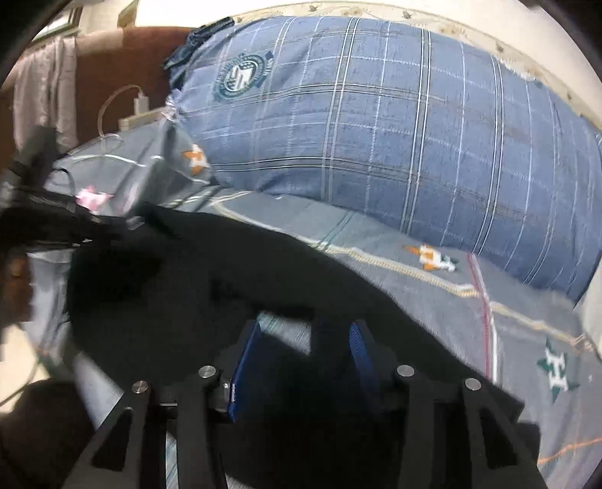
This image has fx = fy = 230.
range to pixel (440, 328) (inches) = 8.0
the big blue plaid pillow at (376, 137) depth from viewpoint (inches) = 14.7
